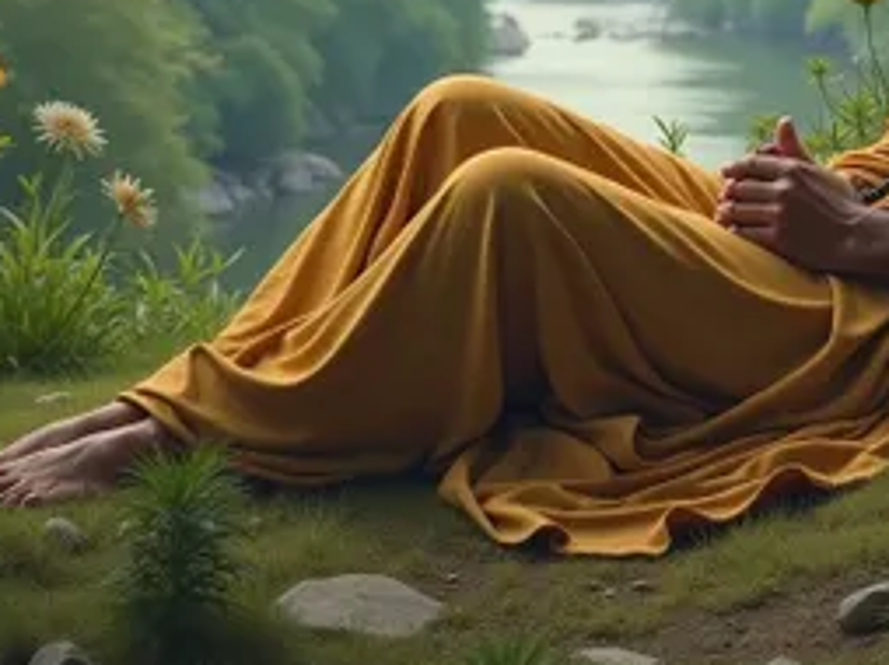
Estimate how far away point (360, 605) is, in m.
5.527
